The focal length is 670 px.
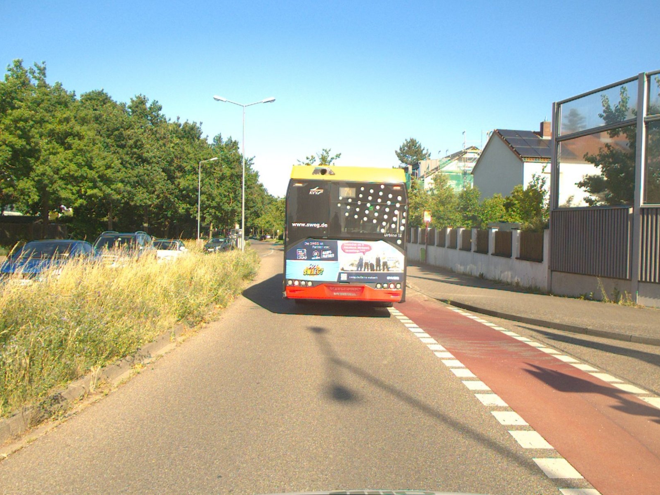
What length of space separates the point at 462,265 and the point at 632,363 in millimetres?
21877

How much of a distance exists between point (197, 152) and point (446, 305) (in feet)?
183

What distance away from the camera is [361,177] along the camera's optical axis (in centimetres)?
1327

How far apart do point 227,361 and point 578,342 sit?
633 cm

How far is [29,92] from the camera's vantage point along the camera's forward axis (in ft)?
129

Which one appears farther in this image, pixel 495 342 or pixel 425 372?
pixel 495 342

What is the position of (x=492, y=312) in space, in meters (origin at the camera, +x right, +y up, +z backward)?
(3.92, -1.50, -16.02)

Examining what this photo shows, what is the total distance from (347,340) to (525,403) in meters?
4.42

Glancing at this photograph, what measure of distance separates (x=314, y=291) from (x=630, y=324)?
6.30 m

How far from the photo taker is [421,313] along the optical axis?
15.5 meters

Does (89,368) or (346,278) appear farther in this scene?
(346,278)

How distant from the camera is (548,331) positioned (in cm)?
1293

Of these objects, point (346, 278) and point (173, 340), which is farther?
point (346, 278)

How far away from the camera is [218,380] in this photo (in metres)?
7.59

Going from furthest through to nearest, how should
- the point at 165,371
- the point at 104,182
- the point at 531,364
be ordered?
the point at 104,182
the point at 531,364
the point at 165,371

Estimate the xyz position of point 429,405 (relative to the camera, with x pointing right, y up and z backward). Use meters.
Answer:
(0.97, -1.47, -6.51)

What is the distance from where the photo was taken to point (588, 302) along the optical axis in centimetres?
1700

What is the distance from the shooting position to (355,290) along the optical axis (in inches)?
529

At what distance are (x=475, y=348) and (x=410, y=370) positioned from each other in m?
2.21

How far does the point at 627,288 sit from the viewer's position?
54.8 ft

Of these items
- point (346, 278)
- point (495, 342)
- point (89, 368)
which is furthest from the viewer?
point (346, 278)

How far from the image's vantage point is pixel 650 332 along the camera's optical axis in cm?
1199

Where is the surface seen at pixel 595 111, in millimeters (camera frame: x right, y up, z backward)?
(7339, 3594, -18207)
